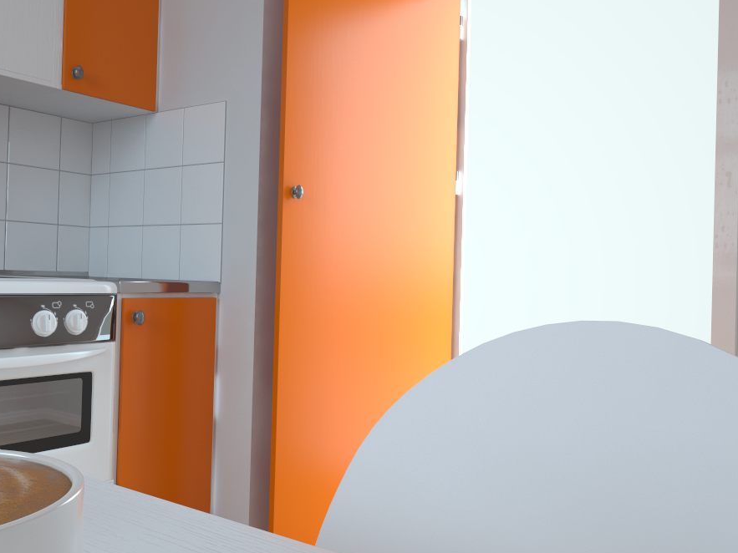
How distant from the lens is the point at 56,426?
5.88 ft

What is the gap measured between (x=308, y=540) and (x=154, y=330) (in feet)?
2.53

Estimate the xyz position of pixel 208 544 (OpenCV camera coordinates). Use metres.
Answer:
(-0.07, 0.12, 0.33)

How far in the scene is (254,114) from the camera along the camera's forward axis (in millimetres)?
2163

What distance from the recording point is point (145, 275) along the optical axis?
2426mm

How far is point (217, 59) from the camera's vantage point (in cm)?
225

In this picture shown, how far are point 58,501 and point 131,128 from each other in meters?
2.48

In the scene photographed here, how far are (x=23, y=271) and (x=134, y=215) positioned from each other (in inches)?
15.9

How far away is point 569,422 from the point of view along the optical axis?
453 millimetres

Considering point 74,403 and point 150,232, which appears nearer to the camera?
point 74,403

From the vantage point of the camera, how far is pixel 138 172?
8.06 feet

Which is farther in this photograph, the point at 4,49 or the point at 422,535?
the point at 4,49

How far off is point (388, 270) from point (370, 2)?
0.86 meters

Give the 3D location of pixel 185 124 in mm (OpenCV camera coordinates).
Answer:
(-580, -481, 2324)

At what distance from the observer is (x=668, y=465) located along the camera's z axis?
387 mm

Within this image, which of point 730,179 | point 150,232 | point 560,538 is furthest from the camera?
point 150,232

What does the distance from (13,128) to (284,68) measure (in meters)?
0.97

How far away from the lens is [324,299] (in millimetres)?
2218

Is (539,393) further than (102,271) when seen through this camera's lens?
No

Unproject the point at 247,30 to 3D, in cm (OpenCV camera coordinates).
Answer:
(-36, -73, 218)

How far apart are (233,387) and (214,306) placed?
249 mm

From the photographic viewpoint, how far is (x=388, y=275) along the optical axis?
2452mm

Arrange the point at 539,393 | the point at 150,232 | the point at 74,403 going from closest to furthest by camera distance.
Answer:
the point at 539,393 < the point at 74,403 < the point at 150,232
